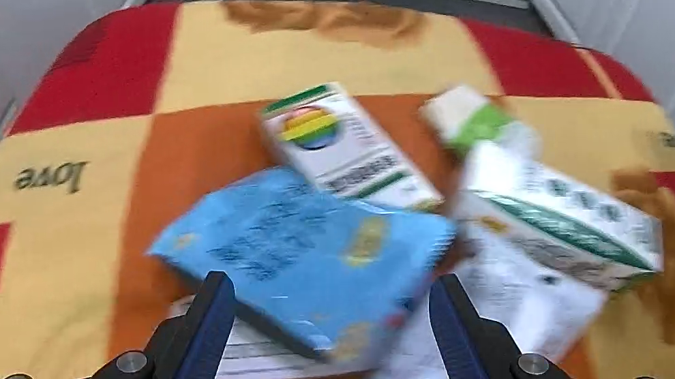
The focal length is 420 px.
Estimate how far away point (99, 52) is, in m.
0.31
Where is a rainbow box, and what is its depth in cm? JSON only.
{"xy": [344, 153], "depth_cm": 22.1}
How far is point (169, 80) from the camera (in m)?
0.29
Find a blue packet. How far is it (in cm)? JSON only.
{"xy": [303, 255], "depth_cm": 16.8}
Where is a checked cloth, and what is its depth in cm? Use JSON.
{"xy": [78, 228], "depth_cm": 21.3}
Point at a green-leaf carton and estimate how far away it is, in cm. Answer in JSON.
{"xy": [562, 221], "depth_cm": 17.9}
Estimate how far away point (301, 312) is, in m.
0.15
